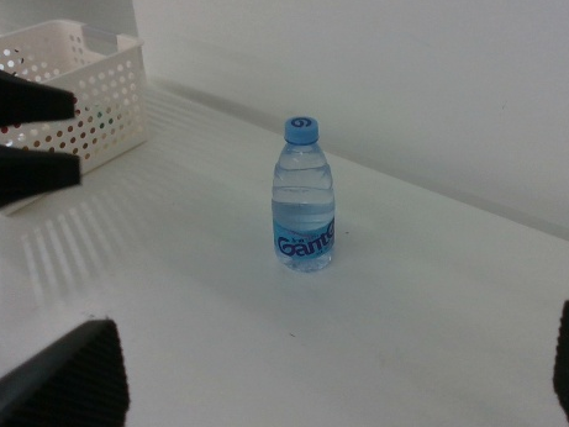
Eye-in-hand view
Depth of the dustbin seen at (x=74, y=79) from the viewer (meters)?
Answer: around 0.704 meters
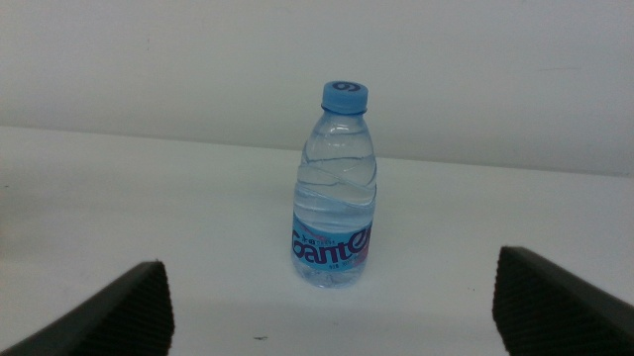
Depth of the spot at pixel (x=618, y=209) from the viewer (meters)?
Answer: around 0.547 meters
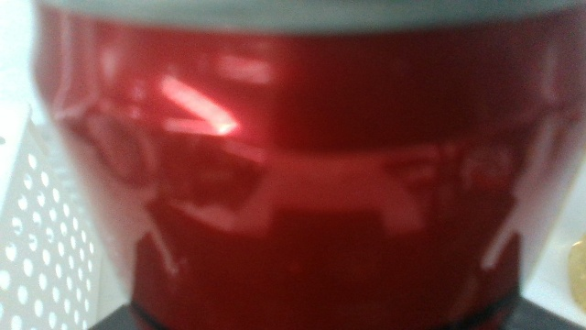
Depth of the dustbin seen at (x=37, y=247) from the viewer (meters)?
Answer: around 0.211 meters
